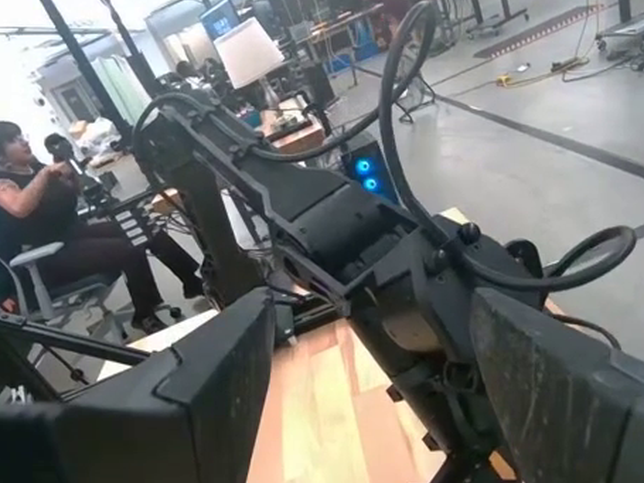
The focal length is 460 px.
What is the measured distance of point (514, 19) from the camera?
5591mm

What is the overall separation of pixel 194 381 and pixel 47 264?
7.659 ft

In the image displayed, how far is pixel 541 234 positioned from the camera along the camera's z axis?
2.309m

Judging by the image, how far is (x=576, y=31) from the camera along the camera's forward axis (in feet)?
16.574

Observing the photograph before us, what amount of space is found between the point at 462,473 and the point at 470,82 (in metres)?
5.358

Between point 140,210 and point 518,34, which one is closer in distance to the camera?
point 140,210

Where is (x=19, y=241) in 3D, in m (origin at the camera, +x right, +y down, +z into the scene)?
(-1.353, 0.000, 2.044)

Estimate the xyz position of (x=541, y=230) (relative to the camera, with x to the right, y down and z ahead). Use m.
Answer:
(1.126, -0.058, 2.347)

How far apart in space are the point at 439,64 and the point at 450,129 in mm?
2017

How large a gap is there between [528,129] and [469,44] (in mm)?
2813

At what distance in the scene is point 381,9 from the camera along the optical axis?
5311 mm

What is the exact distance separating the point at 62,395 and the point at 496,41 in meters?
5.968

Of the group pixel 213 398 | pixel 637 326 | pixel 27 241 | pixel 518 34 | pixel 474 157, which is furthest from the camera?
pixel 518 34

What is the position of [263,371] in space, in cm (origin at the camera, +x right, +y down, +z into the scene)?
(-1.2, 2.8, 9.8)

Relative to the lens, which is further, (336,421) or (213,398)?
(336,421)

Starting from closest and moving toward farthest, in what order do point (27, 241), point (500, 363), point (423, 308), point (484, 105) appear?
point (500, 363) → point (423, 308) → point (27, 241) → point (484, 105)

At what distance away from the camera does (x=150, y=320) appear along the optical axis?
2300mm

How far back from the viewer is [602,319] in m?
1.690

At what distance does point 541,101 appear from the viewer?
3.967m

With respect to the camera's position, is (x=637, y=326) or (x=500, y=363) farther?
(x=637, y=326)

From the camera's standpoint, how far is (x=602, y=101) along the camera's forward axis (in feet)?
11.367

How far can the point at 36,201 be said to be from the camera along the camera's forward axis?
81.16 inches

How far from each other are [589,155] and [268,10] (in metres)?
3.588
